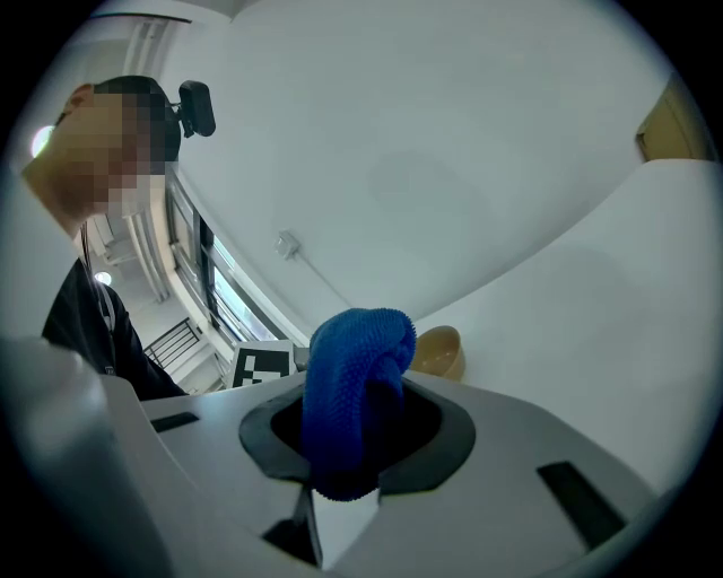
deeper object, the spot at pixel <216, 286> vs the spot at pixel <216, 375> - the spot at pixel <216, 375>
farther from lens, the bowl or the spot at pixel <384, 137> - the spot at pixel <384, 137>
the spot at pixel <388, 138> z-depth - 33cm
